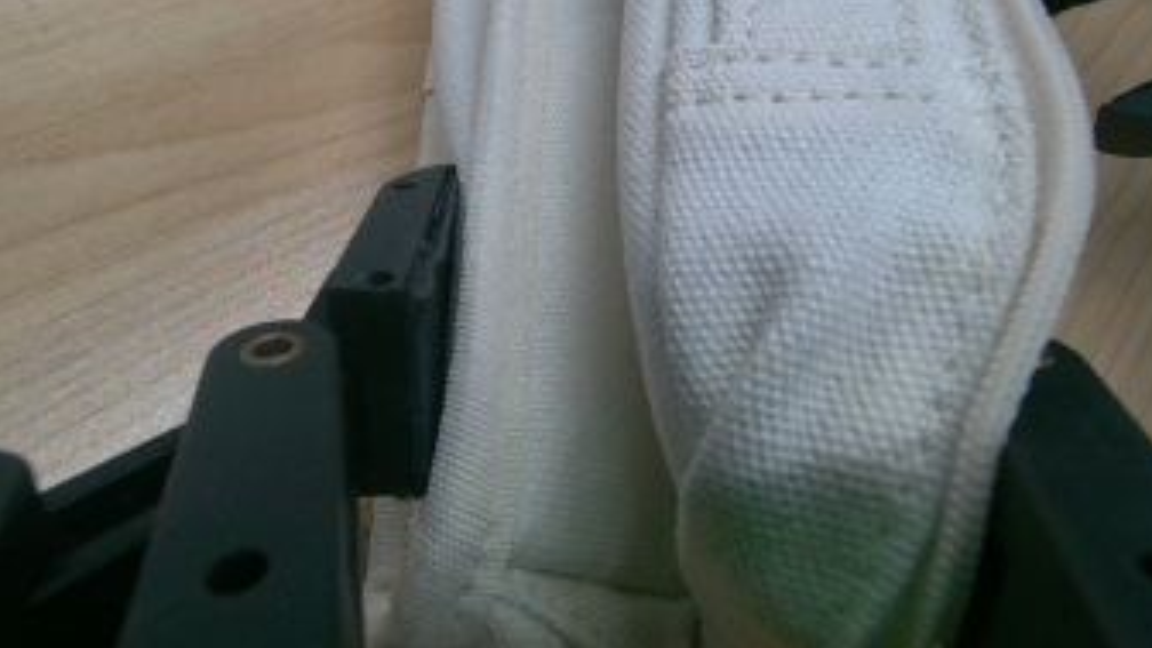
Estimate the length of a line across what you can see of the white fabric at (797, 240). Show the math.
Physical size ≈ 4.2 cm
Opposite edges: (629, 240), (1078, 240)
Apparent size = 1078 − 629 = 449 px
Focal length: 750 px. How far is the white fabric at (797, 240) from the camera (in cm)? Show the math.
Distance from the camera = focal length × physical size / apparent size = 750 × 4.2 / 449 = 7.0 cm
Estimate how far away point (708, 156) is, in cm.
7.7
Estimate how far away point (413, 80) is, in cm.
15.2
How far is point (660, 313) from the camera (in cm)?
7.5
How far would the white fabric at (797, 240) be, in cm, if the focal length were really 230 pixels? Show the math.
Distance from the camera = focal length × physical size / apparent size = 230 × 4.2 / 449 = 2.2 cm
